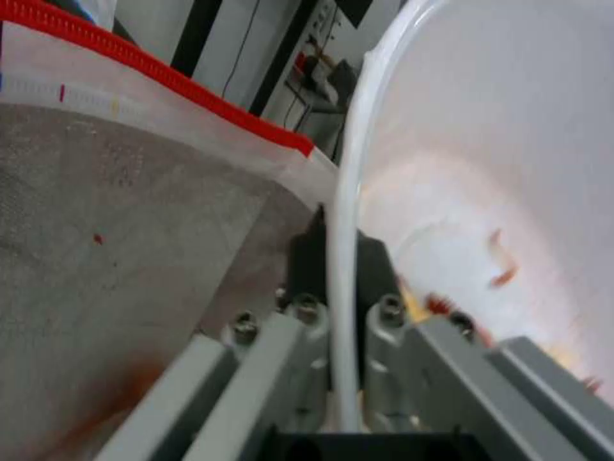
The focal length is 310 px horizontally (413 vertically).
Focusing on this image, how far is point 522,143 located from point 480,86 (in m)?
0.042

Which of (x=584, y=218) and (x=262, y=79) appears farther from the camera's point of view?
(x=262, y=79)

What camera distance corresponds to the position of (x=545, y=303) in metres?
0.197

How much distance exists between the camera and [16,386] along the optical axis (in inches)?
7.47

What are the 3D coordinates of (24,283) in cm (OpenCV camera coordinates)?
(-15.4, 2.3, 16.8)

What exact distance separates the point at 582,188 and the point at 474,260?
0.232ft

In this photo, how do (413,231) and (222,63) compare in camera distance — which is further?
(222,63)

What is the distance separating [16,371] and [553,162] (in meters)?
0.342

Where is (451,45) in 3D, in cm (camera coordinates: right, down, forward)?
(7.5, -7.1, 16.0)

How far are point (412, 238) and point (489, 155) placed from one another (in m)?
0.065

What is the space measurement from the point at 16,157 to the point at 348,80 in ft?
7.135

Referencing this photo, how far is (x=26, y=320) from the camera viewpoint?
0.179 m

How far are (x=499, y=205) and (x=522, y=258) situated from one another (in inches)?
1.17

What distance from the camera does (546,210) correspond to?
19.8 cm

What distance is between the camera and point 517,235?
7.93 inches

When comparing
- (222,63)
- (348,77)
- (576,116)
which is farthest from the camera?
(348,77)

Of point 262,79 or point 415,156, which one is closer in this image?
point 415,156

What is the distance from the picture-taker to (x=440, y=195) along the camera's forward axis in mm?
197

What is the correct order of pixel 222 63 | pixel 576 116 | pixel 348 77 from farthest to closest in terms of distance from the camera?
pixel 348 77 > pixel 222 63 > pixel 576 116

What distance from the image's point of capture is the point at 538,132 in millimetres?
189

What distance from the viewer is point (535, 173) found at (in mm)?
196

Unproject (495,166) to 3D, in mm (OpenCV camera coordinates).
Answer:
(122, -30, 199)

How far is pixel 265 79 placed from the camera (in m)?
1.250
